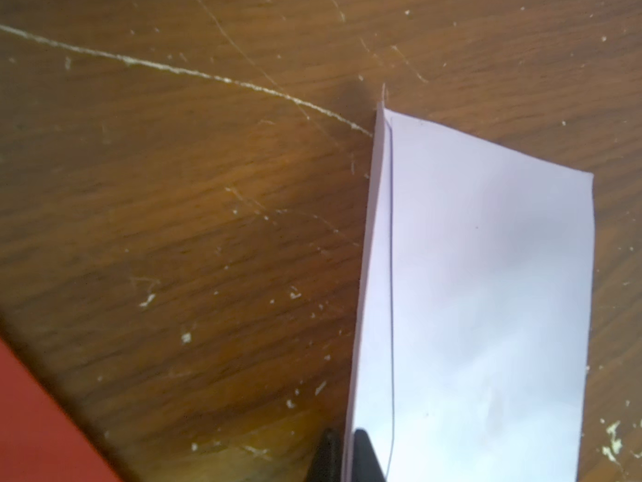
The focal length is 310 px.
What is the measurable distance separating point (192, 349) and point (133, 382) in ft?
0.053

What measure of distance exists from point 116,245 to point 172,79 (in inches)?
1.81

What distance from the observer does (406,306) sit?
0.109m

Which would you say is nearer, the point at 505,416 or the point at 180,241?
the point at 180,241

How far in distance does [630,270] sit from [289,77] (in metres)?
0.186

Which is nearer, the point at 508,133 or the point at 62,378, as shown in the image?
the point at 62,378

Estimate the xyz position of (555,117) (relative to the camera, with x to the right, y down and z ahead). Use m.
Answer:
(0.106, -0.052, 0.138)

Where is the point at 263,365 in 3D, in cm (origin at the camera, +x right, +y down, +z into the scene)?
(-1.7, 3.6, 9.6)

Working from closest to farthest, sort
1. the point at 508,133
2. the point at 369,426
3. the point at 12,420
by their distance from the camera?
the point at 12,420 → the point at 369,426 → the point at 508,133

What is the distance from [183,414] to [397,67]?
0.127 m

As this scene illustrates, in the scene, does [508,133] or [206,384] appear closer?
[206,384]

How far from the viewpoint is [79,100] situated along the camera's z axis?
8.7 centimetres

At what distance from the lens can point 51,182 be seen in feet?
0.277

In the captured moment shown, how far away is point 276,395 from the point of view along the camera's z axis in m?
0.097

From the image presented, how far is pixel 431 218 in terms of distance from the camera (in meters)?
0.114

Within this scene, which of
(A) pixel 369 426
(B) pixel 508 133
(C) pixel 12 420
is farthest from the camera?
(B) pixel 508 133

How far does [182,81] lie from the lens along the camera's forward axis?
9.4 centimetres

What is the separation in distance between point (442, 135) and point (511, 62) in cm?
4.9

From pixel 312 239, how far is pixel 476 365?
0.079 metres

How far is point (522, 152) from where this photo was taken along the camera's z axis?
13.1 centimetres

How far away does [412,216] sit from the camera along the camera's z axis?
0.112 metres

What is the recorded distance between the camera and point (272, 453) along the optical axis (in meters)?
0.096

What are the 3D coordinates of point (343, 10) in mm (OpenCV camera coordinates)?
(8, -73, 110)
